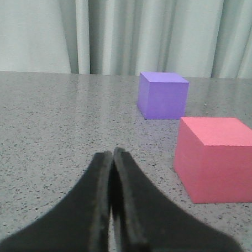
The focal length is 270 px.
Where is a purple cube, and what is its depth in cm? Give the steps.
Position in the image: (162, 95)
Edges: (138, 95), (187, 96)
Apparent span = sqrt((187 - 138)^2 + (96 - 95)^2) = 49 px
Actual span: about 8.0 cm
Depth = focal length * actual span / apparent span = 270 * 8.0 / 49 = 44.1 cm
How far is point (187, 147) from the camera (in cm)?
25.6
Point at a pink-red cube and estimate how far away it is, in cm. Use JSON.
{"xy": [221, 158], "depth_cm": 22.7}
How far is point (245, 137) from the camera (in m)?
0.24
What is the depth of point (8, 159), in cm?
29.0
